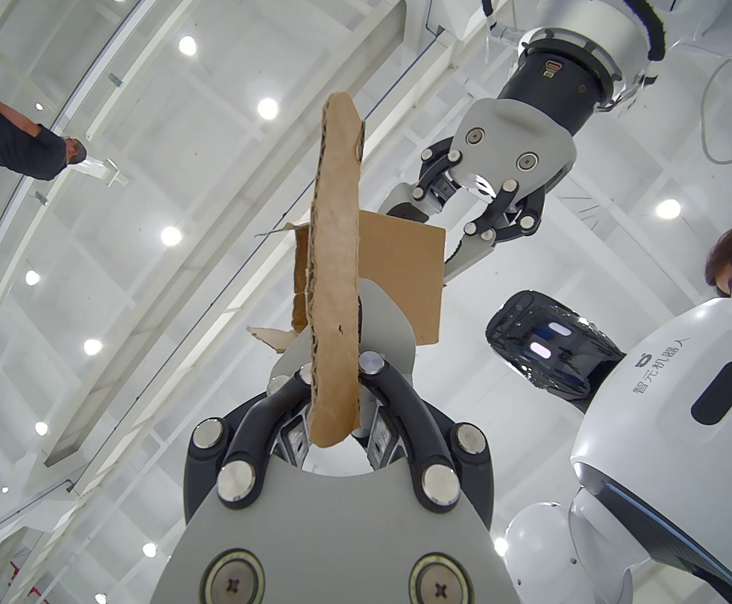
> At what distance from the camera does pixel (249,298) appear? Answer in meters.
The depth is 4.020 m.
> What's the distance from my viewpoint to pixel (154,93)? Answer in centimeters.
Around 355.8 cm.
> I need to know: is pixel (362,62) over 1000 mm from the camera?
Yes.
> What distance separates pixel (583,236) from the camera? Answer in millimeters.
Its depth is about 3281 mm.
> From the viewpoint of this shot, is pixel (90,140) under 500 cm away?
Yes.
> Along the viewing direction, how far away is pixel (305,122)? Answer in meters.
3.189 m from the camera.
